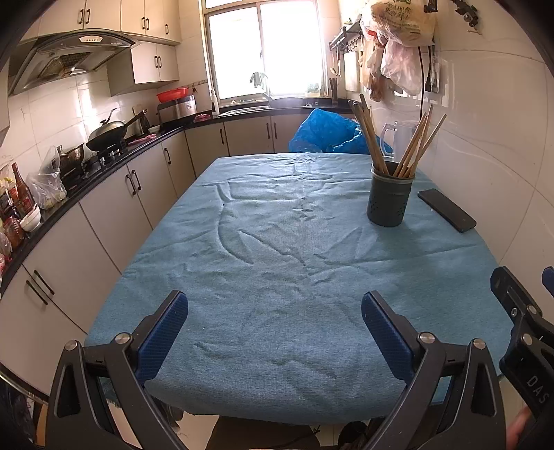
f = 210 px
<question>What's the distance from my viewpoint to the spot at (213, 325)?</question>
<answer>about 0.229 m</answer>
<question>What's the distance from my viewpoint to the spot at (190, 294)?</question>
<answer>about 0.268 m</answer>
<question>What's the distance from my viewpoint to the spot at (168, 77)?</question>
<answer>about 1.456 m</answer>
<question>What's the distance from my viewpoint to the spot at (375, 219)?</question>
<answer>about 0.358 m</answer>
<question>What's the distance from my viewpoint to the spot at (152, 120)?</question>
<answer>about 1.664 m</answer>
